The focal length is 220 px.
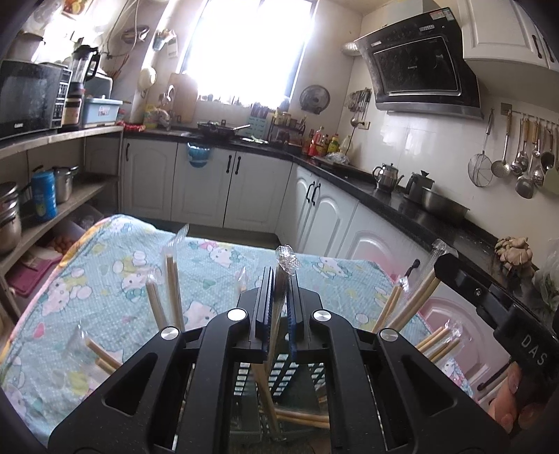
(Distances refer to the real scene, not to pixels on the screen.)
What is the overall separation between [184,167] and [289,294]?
4.819ft

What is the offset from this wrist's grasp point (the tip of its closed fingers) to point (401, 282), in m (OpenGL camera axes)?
(0.112, -0.020, -0.038)

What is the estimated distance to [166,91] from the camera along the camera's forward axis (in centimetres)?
128.3

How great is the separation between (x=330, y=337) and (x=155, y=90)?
7.101 ft

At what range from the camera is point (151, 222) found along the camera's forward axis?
4.729ft

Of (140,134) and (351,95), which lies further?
(351,95)

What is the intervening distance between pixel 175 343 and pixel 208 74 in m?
2.24

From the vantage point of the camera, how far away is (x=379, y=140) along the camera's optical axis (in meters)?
1.43

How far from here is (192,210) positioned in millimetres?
1497

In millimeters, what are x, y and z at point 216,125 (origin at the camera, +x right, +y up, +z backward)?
(-461, 727, -1442)

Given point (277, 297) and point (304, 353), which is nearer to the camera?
point (304, 353)

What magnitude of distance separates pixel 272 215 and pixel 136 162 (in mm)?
1107

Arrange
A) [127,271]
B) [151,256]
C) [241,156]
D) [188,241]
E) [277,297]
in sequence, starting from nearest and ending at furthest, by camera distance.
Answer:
[277,297] → [127,271] → [151,256] → [188,241] → [241,156]

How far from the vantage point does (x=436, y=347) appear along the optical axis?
11.1 centimetres

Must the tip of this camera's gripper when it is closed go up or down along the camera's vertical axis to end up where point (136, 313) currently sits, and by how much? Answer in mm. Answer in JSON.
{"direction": "down", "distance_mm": 102}

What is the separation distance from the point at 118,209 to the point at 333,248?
4.820 feet

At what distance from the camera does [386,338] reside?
61mm

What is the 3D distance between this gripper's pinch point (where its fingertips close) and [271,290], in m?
0.04

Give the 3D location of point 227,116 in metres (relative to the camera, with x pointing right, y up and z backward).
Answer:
(-0.467, 0.975, -1.773)

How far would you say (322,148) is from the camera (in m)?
1.73

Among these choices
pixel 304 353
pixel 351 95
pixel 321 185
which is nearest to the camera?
pixel 304 353

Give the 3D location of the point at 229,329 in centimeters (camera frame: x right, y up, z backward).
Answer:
(-1.8, -3.8, -6.9)

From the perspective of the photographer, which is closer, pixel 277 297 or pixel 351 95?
pixel 277 297

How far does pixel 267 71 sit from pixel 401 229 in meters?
1.97

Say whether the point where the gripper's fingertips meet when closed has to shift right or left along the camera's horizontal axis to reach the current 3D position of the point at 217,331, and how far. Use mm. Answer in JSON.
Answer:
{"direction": "left", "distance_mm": 21}

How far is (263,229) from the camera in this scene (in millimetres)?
1711
